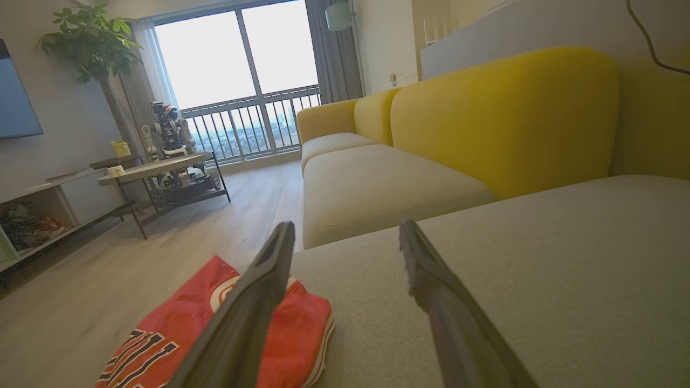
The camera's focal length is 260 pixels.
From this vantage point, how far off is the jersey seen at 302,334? 260 mm
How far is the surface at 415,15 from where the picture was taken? 1712 mm
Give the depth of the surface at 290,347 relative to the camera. 247 mm
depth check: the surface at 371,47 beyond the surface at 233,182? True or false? False
